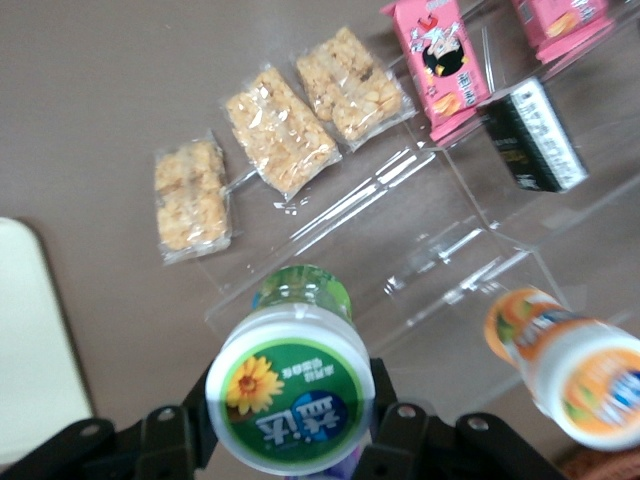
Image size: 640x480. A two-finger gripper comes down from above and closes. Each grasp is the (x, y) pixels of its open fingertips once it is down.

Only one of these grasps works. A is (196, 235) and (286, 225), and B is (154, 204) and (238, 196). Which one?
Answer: B

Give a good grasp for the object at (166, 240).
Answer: [[150, 201], [243, 216]]

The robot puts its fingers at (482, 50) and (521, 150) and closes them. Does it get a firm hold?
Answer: No

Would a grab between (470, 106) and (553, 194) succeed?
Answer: Yes

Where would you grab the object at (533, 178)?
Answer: [[520, 74], [529, 202]]

